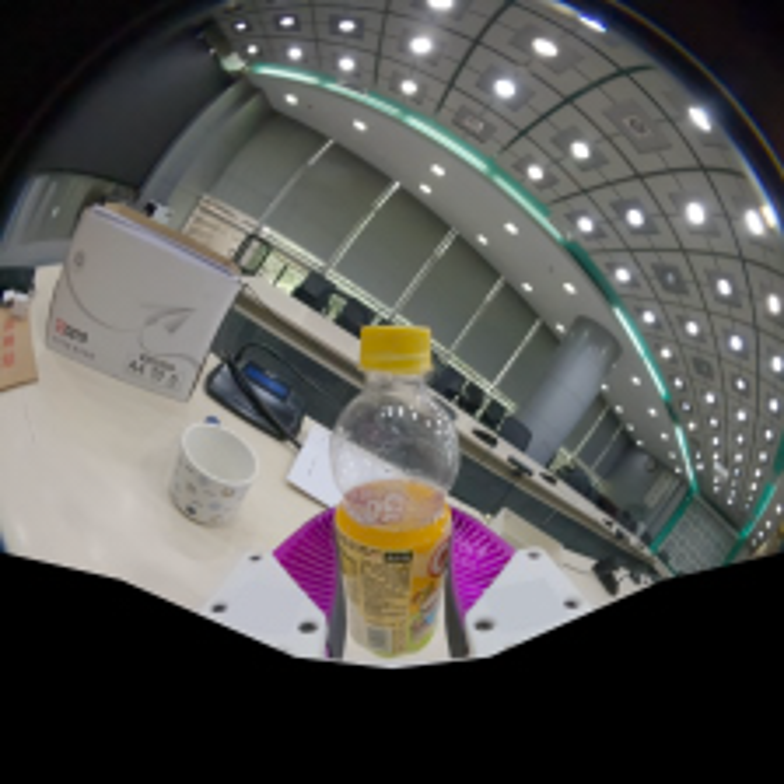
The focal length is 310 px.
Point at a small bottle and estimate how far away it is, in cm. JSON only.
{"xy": [393, 449], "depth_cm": 10.0}
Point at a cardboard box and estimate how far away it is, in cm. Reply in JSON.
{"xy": [152, 288], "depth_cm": 29.8}
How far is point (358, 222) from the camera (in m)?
4.446
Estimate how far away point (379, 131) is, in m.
2.835
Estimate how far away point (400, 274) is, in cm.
498.9
